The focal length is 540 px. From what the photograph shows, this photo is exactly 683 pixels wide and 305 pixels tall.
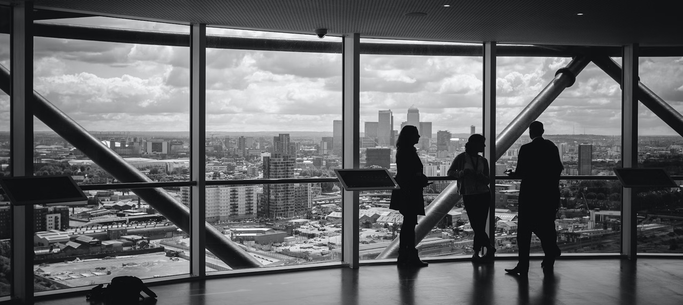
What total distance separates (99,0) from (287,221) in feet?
10.7

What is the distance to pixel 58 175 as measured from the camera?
205 inches

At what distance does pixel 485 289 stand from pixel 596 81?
3.84 m

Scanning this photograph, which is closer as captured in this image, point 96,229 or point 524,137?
point 96,229

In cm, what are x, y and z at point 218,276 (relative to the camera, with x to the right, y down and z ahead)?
(-143, 144, 630)

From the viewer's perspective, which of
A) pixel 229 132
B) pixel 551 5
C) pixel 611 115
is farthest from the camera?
pixel 611 115

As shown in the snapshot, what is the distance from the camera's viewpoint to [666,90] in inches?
307

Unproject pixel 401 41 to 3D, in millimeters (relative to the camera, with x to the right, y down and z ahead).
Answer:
(796, -1481, 7230)

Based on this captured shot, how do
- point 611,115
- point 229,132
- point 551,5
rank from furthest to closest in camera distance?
point 611,115 > point 229,132 > point 551,5

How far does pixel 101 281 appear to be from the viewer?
5742 mm

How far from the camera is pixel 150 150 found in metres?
6.16

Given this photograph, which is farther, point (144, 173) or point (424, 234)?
point (424, 234)

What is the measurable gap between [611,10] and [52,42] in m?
5.74

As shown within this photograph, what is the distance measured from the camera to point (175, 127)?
247 inches

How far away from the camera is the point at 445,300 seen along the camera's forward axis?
528 cm

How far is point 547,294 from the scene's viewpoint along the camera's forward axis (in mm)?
5508

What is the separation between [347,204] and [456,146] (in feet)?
5.82

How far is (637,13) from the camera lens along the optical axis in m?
5.59

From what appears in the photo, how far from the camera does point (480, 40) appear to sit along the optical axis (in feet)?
23.6

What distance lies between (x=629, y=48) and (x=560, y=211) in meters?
2.46

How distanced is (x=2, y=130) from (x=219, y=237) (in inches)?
98.4

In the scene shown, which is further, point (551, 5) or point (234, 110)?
point (234, 110)

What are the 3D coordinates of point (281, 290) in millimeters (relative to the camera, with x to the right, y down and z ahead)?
(-624, 1447, 5672)
